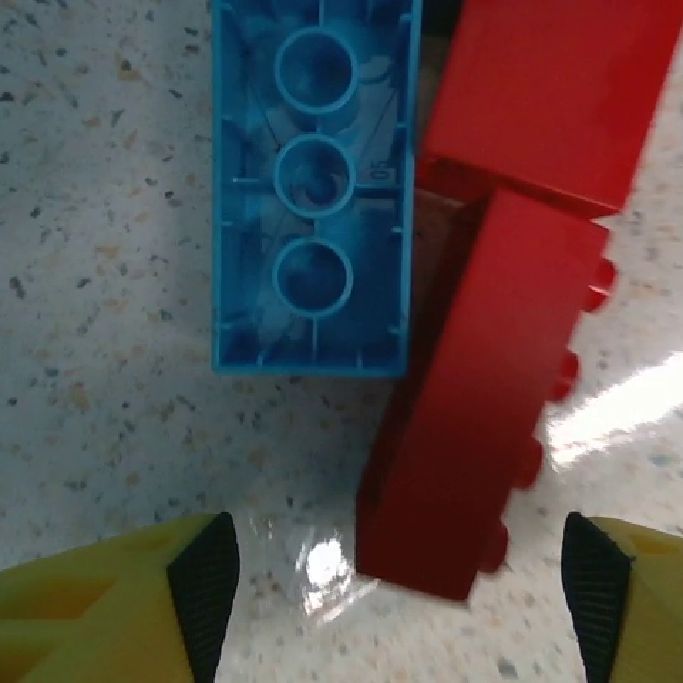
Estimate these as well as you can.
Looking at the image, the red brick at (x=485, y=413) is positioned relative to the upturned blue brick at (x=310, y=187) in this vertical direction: down.
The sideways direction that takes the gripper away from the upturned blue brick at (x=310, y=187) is right.
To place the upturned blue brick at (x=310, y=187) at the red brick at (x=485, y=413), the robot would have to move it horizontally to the right in the image.
